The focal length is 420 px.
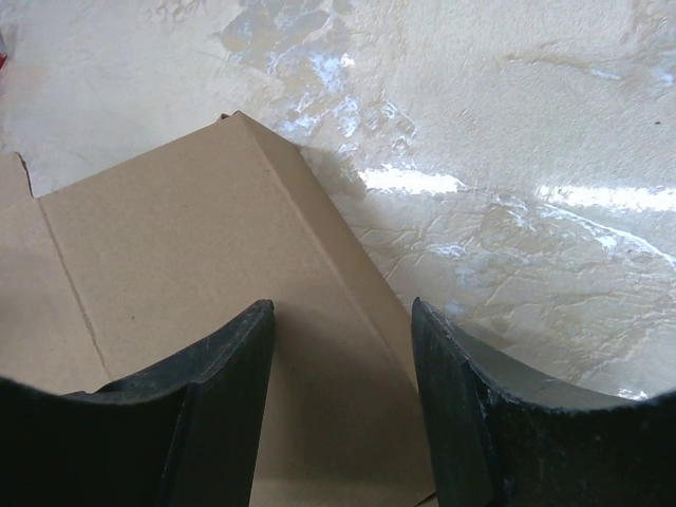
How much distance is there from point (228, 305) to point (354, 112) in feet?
0.40

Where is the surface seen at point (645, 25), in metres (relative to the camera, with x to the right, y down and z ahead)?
(0.112, -0.087, 0.153)

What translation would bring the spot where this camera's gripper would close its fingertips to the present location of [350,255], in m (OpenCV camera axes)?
(0.003, -0.020, 0.035)

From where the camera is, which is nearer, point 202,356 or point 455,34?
point 202,356

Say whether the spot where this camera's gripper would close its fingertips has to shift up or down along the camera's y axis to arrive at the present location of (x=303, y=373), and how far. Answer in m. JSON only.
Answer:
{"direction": "down", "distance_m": 0.022}

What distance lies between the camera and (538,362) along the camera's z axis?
0.17 m

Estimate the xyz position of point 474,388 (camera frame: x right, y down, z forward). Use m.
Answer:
(0.024, 0.024, 0.078)

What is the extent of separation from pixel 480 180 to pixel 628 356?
0.296 feet

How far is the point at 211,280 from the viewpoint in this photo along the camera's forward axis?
0.522 feet

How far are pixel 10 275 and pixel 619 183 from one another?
0.24 metres

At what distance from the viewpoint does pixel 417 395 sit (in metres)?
0.14

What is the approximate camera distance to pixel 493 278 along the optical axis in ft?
0.59

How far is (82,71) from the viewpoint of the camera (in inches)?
13.82

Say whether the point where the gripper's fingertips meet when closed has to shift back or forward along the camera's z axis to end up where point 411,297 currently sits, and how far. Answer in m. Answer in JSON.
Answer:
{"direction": "forward", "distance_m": 0.049}

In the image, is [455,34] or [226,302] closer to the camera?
[226,302]

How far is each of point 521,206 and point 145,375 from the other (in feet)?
0.50

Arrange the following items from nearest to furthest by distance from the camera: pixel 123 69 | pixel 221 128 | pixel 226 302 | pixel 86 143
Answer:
pixel 226 302 → pixel 221 128 → pixel 123 69 → pixel 86 143

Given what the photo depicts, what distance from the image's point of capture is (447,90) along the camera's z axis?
0.19 meters

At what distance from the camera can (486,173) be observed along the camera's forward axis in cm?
18.1

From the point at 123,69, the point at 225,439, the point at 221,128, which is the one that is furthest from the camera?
the point at 123,69

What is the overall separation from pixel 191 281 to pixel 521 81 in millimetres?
159

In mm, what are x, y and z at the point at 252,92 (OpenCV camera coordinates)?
(-57, -102, 252)

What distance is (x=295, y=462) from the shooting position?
138 millimetres

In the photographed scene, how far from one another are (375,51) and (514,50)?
0.07m

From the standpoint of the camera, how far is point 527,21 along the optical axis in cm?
17.4

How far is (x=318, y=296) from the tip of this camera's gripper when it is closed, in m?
0.01

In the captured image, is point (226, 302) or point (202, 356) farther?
point (226, 302)
